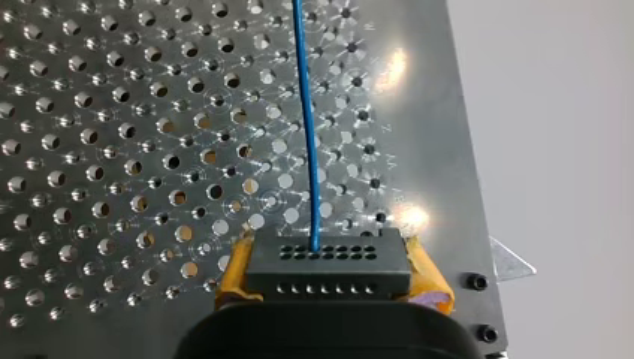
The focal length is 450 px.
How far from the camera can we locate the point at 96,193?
0.243 metres

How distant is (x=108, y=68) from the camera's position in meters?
0.247

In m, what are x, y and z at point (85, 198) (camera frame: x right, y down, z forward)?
(-0.125, 0.003, 0.242)

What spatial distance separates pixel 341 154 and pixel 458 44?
0.358 feet

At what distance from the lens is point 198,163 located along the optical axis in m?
0.249

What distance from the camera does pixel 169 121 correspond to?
0.250m

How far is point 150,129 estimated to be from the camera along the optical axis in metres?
0.248

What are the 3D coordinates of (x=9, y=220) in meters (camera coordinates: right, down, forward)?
(-0.163, 0.015, 0.238)

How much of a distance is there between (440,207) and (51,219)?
0.214 meters

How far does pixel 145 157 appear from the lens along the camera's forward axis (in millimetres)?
246

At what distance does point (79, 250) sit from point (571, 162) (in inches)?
11.85

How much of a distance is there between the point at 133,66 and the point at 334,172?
12.5cm

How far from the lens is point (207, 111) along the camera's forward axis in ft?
0.824

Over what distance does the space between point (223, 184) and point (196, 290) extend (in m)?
0.060

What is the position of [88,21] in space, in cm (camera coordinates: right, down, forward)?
(-12.6, -9.3, 24.7)

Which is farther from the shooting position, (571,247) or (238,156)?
(571,247)

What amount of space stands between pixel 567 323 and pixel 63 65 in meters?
0.339

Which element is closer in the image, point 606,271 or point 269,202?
point 269,202

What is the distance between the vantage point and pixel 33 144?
0.241 metres

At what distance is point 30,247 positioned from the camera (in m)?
0.238
